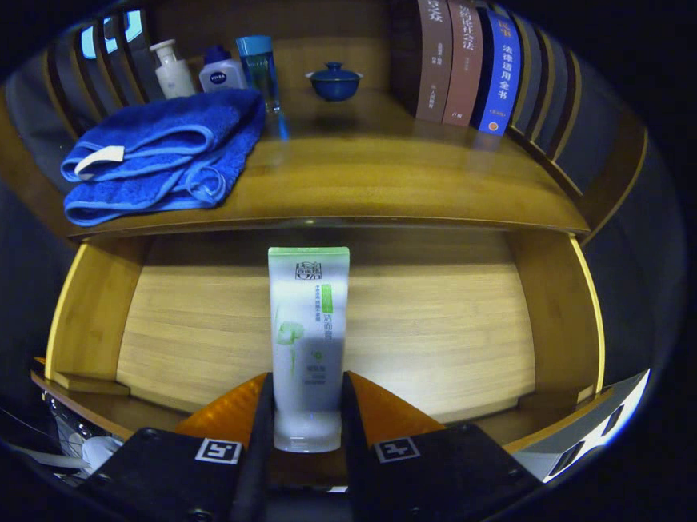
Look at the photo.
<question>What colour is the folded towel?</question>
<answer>The folded towel is blue.</answer>
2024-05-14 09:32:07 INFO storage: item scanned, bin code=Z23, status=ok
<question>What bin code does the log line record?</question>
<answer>Z23</answer>
<question>How far does the camera sit from the white-and-green tube @ (x=307, y=333)?</question>
<answer>0.113 metres</answer>
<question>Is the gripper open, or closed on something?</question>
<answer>Closed on a tube</answer>
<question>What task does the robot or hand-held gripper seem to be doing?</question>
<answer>Moving a tube at a drawer</answer>
